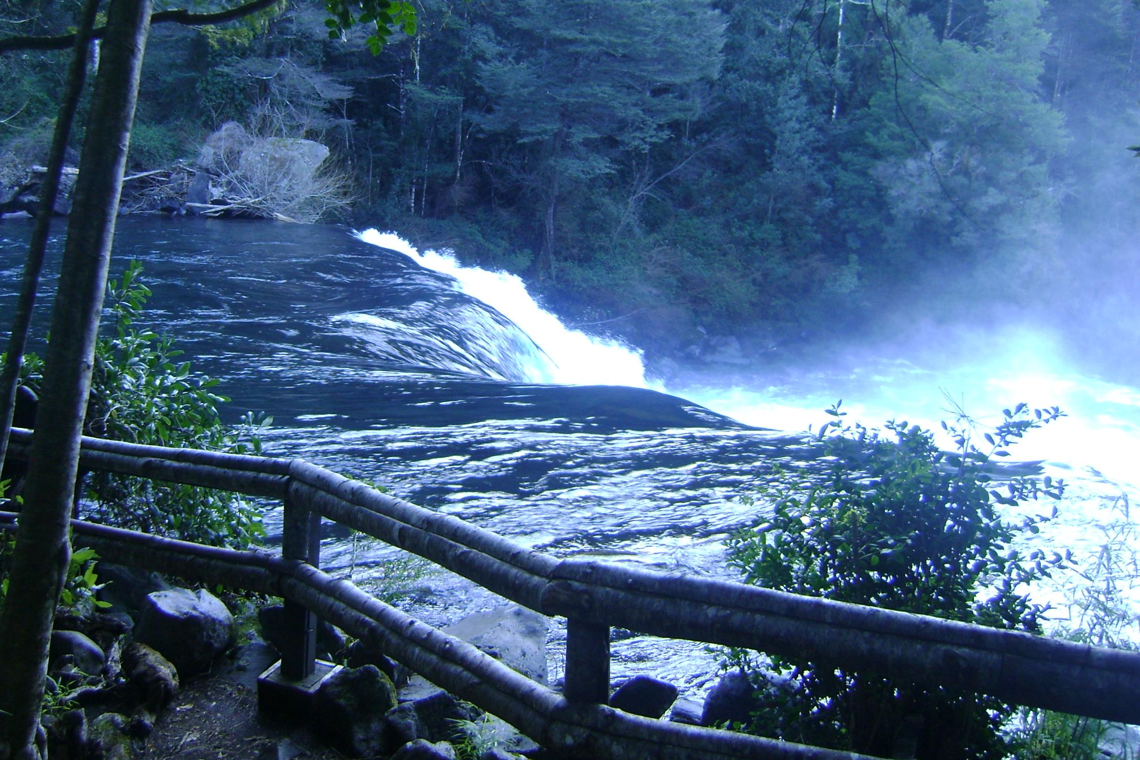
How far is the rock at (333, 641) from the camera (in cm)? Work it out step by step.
Endpoints: (325, 620), (325, 659)
True size ~ 14.5 cm
Size in the image = 659 - 620 = 39 px
Focal length ~ 970 px
Depth = focal length * true size / size in the image = 970 * 14.5 / 39 = 360.6 cm
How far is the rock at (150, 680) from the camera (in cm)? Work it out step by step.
Endpoints: (122, 652), (173, 698)
True size ~ 22.3 cm
Size in the image = sqrt((173 - 122)**2 + (698 - 652)**2) = 69 px
Depth = focal length * true size / size in the image = 970 * 22.3 / 69 = 313.5 cm
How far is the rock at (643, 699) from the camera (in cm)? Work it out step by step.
Endpoints: (617, 687), (671, 705)
True size ~ 20.0 cm
Size in the image = sqrt((671 - 617)**2 + (705 - 687)**2) = 57 px
Depth = focal length * true size / size in the image = 970 * 20.0 / 57 = 340.4 cm
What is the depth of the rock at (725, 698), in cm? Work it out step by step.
Endpoints: (731, 670), (731, 721)
True size ~ 18.1 cm
Size in the image = 721 - 670 = 51 px
Depth = focal length * true size / size in the image = 970 * 18.1 / 51 = 344.3 cm
